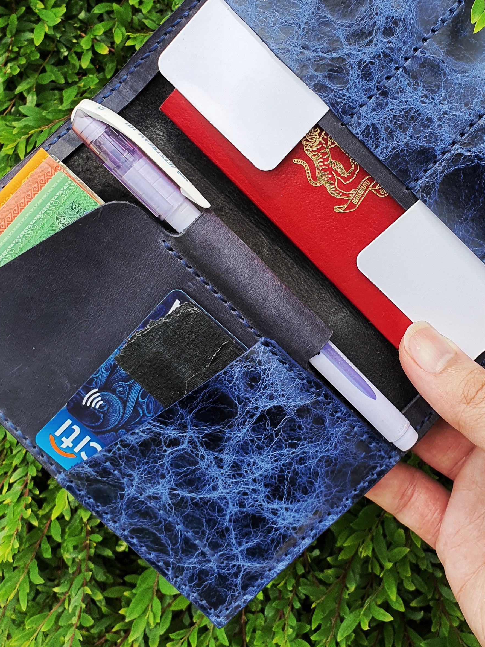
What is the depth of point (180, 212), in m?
0.257
